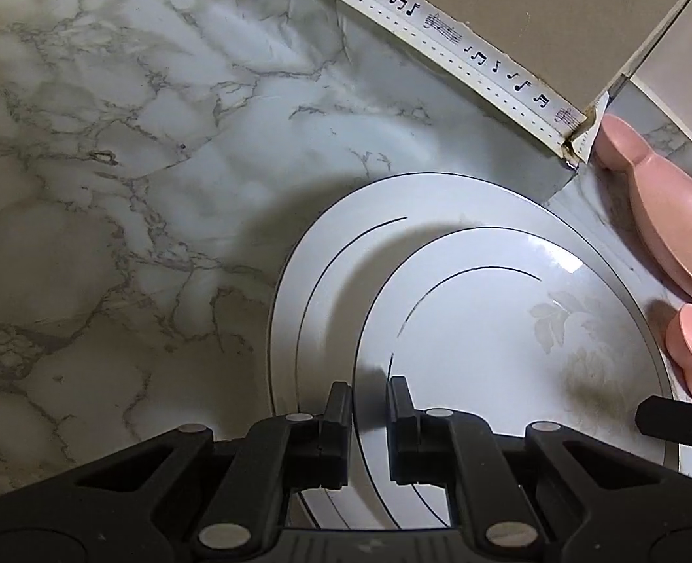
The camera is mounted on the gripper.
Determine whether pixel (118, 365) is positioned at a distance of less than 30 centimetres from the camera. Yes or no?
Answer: yes
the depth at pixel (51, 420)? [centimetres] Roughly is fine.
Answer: 14
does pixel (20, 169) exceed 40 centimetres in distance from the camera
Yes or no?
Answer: no
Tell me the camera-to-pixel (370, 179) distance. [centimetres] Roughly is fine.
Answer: 25
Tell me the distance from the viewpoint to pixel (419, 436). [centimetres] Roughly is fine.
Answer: 11
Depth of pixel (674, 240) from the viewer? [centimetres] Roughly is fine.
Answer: 36
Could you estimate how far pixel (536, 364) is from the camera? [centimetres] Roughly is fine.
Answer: 20
